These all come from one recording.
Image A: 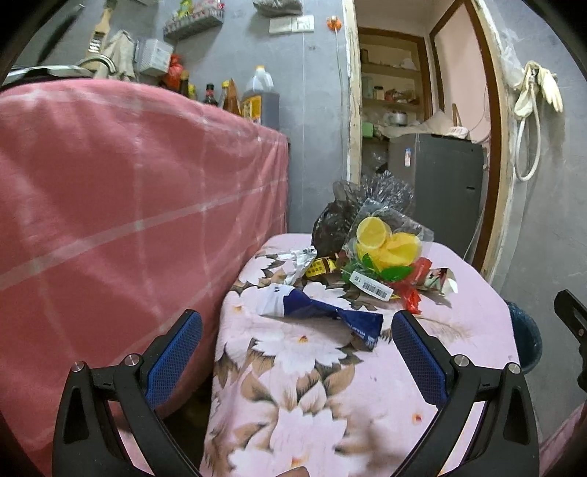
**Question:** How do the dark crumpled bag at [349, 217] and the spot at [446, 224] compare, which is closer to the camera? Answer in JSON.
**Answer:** {"result": "dark crumpled bag at [349, 217]"}

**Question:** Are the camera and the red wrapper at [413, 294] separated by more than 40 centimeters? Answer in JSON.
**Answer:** {"result": false}

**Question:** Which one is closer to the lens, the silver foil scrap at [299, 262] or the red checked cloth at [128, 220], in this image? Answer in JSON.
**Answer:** {"result": "red checked cloth"}

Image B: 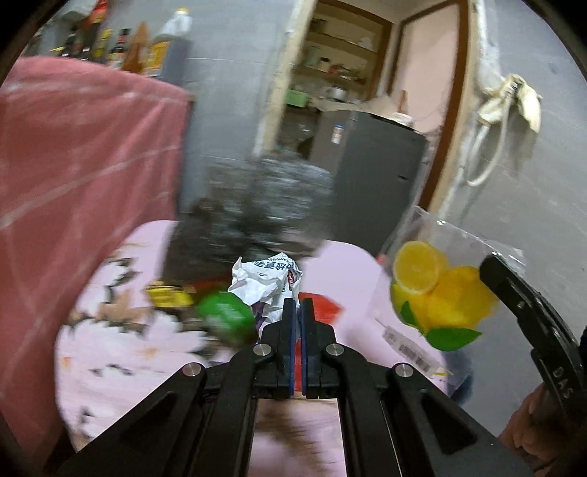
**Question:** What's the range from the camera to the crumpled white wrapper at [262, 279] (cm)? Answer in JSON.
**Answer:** {"result_cm": 11.6}

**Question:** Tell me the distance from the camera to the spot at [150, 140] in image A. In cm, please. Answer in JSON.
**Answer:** {"result_cm": 14.8}

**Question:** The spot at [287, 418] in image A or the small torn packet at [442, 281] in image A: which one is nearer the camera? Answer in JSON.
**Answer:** {"result": "spot at [287, 418] in image A"}

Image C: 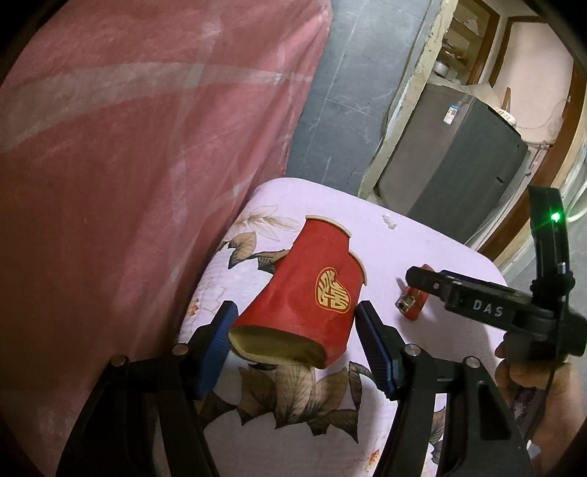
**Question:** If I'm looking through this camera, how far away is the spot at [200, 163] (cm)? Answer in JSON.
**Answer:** {"result_cm": 8.6}

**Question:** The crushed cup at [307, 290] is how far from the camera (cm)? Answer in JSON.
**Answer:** {"result_cm": 10.0}

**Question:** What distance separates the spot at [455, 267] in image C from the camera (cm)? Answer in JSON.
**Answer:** {"result_cm": 24.2}

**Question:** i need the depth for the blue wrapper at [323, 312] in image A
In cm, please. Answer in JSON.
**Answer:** {"result_cm": 23.3}

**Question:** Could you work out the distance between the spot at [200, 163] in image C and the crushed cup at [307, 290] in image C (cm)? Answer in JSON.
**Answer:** {"result_cm": 7.4}

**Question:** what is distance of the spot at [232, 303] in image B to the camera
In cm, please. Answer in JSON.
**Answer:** {"result_cm": 18.0}

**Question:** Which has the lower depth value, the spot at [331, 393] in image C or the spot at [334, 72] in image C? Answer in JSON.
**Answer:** {"result": "spot at [331, 393] in image C"}

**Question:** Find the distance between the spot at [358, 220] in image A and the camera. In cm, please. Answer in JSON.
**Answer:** {"result_cm": 27.8}

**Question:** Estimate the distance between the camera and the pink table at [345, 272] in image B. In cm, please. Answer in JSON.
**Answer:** {"result_cm": 35.7}

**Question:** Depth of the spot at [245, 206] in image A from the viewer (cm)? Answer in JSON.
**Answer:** {"result_cm": 38.1}

